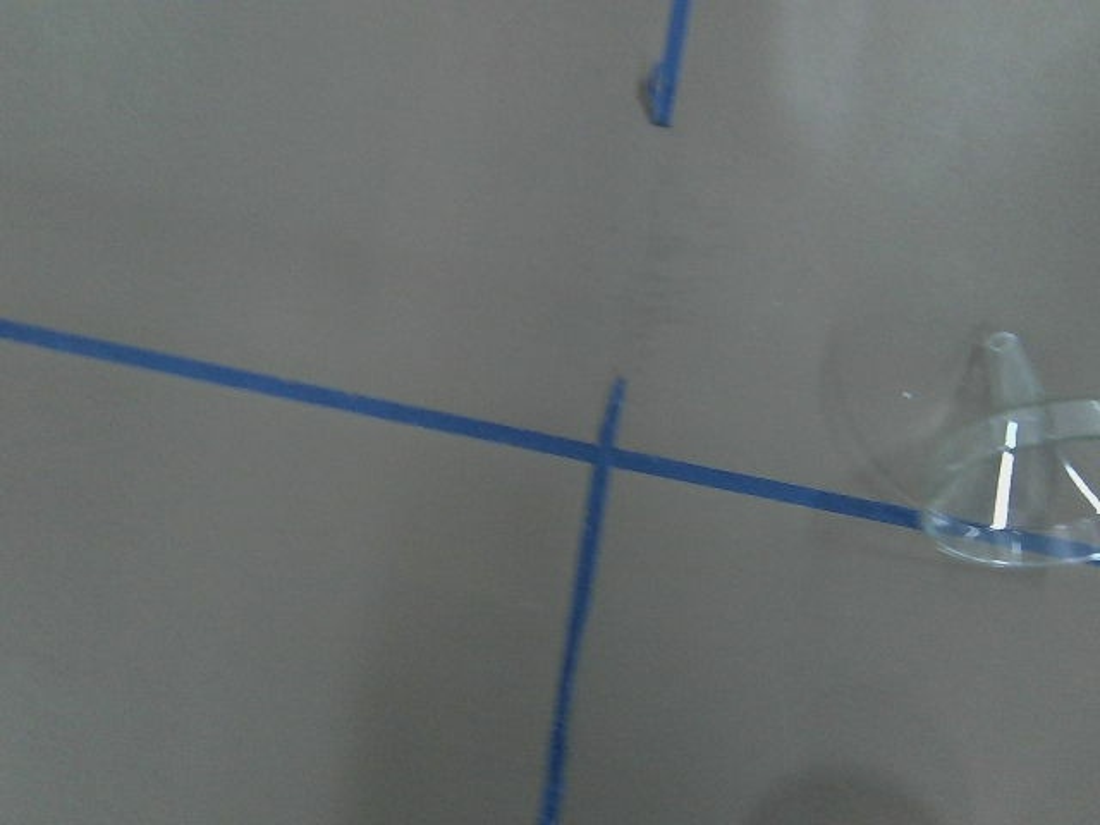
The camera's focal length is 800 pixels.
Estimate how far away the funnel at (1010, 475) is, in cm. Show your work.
True size: about 12.2 cm
Edges: (1010, 334), (1010, 566)
Size in the image = 566 - 334 = 232 px
Depth = focal length * true size / size in the image = 800 * 12.2 / 232 = 42.1 cm
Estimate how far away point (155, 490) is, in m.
0.419
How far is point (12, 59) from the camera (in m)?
0.442
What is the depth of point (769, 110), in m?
0.439
